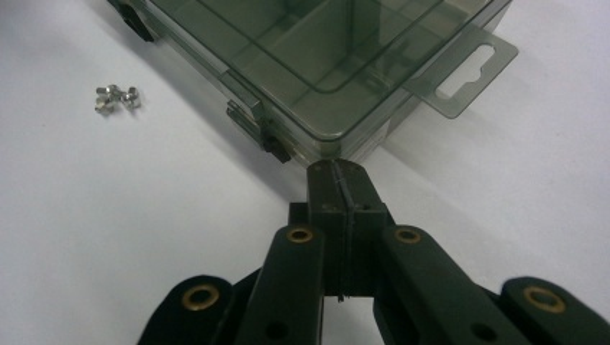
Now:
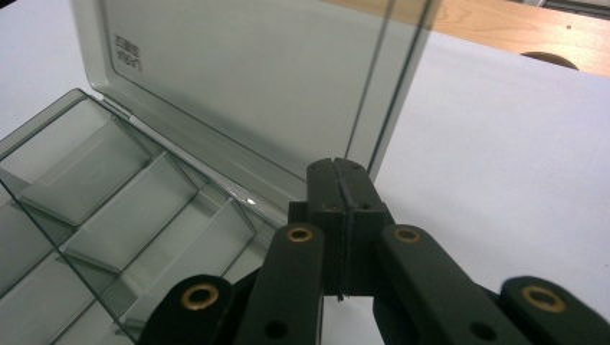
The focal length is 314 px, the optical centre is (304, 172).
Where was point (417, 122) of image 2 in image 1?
out of view
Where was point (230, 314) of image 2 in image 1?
on the gripper
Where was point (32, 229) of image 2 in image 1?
out of view
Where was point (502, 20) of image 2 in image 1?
out of view
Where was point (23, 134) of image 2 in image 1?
out of view
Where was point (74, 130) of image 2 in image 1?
out of view
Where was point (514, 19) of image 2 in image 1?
out of view
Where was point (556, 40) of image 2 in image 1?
out of view
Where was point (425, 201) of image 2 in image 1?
out of view
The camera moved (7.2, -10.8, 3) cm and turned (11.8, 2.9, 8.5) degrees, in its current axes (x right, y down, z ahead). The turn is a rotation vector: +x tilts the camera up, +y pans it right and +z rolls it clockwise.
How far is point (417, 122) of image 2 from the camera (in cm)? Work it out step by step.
In image 1: out of view, so can't triangulate
Depth ≈ 20.0 cm
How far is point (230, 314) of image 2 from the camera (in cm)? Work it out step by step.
In image 1: it moves with the camera, so can't triangulate
Depth ≈ 5.6 cm
